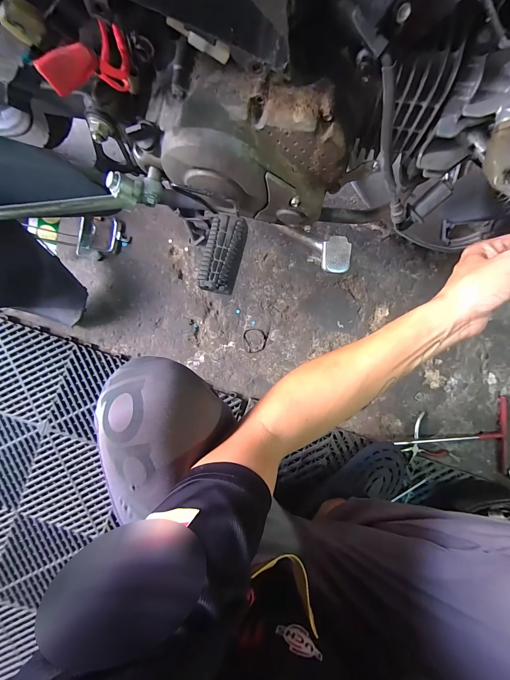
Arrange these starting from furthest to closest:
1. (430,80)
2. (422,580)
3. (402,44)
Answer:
(422,580) > (430,80) > (402,44)

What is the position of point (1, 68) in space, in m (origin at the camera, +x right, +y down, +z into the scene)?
(-0.258, -0.277, 0.279)

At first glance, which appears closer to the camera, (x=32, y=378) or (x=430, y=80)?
(x=430, y=80)

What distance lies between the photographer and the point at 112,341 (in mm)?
628

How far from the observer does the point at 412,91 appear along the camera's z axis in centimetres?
25.7

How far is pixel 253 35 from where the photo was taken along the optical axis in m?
0.198

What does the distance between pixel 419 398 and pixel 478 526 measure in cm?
34.0

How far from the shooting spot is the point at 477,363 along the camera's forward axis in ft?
2.140

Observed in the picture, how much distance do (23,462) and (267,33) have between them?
84.8 cm

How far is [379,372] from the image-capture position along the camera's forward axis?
0.289 meters

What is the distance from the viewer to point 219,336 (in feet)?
2.092

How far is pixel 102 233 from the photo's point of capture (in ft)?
2.019

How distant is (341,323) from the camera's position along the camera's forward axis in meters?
0.646

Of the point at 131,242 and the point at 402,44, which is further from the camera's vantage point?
the point at 131,242

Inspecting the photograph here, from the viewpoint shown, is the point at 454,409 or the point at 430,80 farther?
the point at 454,409

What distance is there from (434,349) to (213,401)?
244 mm

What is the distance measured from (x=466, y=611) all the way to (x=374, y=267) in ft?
1.928

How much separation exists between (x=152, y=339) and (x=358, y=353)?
1.590 feet

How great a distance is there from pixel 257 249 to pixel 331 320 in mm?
240

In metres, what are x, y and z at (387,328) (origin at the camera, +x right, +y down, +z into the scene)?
(0.145, -0.012, 0.298)

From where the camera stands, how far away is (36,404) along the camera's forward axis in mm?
611

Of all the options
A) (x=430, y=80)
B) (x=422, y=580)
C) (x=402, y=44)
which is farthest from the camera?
(x=422, y=580)

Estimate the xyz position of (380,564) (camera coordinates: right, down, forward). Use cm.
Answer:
(16.4, 29.2, 35.6)
